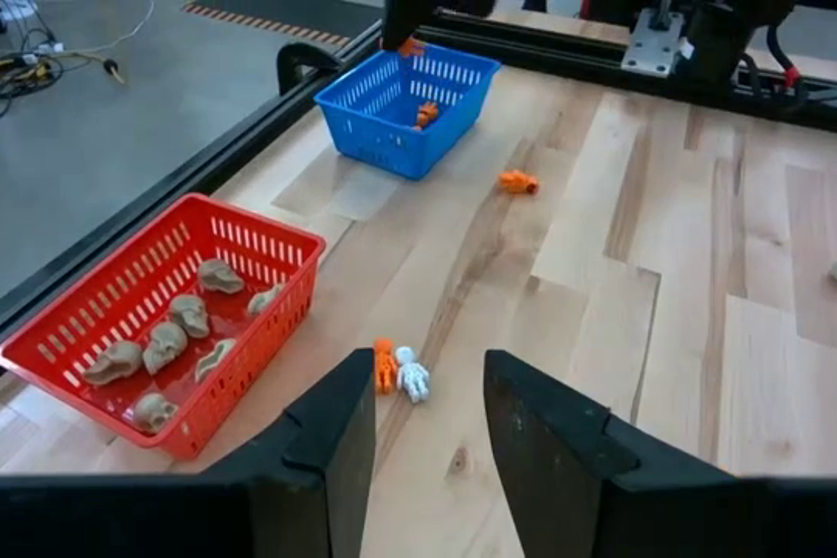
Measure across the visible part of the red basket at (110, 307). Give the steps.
Physical size ≈ 11.5 cm
Edges: (106, 259), (257, 376)
Apparent size = √((257 - 106)² + (376 - 259)²) = 191 px
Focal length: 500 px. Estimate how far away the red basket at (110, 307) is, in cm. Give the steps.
Distance from the camera = focal length · physical size / apparent size = 500 · 11.5 / 191 = 30.1 cm
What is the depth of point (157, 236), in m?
0.324
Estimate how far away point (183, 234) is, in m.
0.342
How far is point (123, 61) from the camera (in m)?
2.514
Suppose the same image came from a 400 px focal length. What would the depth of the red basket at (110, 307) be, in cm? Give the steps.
Distance from the camera = focal length · physical size / apparent size = 400 · 11.5 / 191 = 24.1 cm
